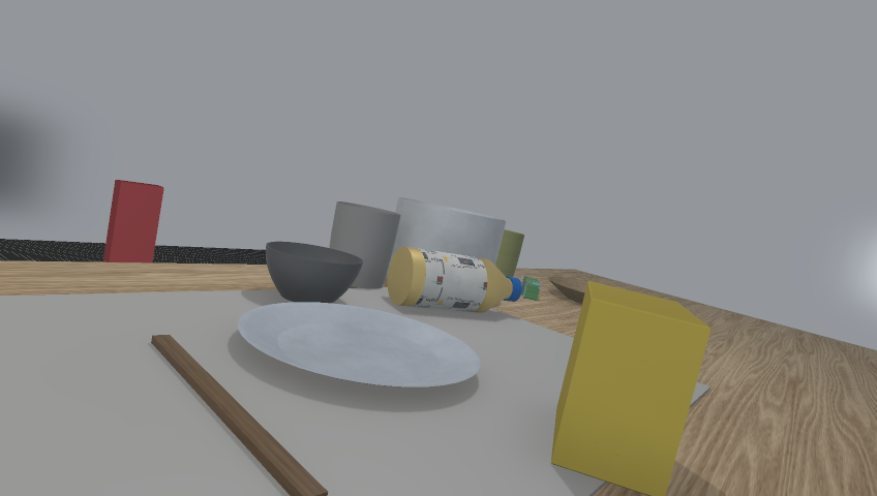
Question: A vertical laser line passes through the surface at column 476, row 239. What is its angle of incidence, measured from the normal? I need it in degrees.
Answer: 89

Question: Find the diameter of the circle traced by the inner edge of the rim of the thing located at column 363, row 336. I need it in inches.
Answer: 7

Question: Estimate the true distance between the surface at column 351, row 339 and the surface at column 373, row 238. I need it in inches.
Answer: 9

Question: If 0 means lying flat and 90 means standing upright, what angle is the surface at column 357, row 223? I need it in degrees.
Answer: 89

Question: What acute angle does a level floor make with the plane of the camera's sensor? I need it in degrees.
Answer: 84

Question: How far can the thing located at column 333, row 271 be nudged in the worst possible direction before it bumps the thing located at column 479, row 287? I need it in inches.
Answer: 2

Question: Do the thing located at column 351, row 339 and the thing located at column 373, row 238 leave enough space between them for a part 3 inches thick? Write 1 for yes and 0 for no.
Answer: 1

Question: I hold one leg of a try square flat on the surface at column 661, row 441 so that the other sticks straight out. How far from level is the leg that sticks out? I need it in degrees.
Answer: 0

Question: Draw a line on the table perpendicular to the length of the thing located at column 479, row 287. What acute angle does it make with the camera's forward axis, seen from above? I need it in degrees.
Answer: 28

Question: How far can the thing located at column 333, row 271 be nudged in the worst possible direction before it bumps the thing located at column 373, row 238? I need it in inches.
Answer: 2

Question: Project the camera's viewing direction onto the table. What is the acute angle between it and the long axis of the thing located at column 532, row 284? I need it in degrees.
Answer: 5

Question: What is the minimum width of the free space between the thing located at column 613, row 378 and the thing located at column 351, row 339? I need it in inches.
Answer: 2

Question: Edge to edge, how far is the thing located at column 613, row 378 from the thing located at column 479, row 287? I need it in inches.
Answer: 9

